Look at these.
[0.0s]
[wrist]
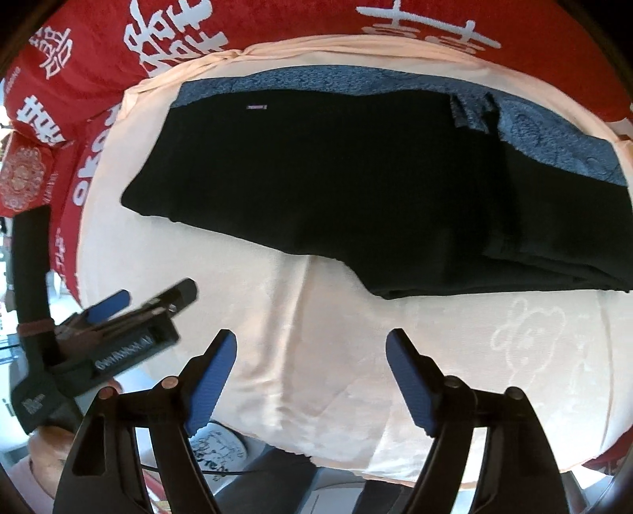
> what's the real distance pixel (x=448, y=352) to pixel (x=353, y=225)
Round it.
approximately 12 cm
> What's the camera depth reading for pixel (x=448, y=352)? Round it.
approximately 16 cm
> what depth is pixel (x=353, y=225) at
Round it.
approximately 17 cm
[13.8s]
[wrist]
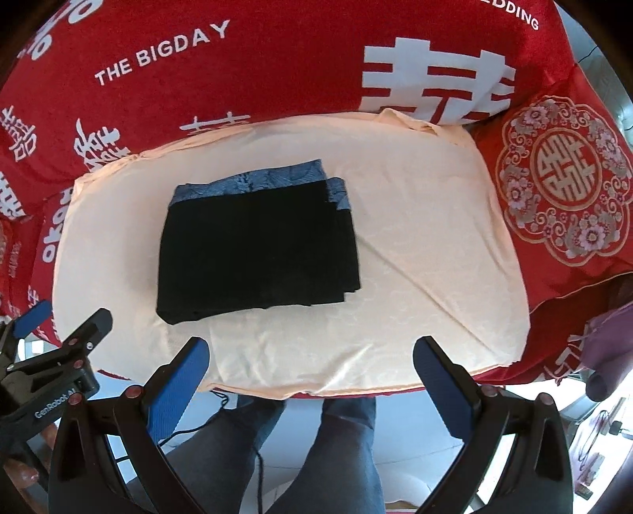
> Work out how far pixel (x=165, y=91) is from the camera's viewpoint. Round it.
approximately 31 cm
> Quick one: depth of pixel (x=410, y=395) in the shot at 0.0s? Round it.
approximately 8 cm
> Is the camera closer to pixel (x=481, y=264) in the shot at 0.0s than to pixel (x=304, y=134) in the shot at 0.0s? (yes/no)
yes
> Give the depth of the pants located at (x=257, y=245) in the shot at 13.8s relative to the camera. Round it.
approximately 30 cm
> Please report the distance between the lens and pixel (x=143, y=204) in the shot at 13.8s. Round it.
approximately 43 cm
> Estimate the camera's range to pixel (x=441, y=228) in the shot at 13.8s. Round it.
approximately 36 cm
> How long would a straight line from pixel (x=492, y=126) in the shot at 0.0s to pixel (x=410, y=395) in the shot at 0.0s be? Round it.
approximately 20 cm
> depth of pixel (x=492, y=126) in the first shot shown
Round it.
approximately 13 cm
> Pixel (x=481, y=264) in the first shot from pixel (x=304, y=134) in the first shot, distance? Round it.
approximately 17 cm
